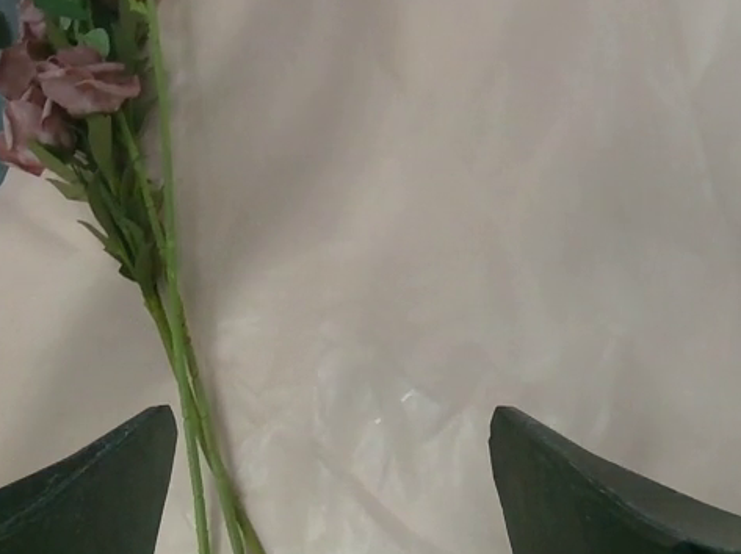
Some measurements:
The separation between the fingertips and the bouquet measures 28 cm.
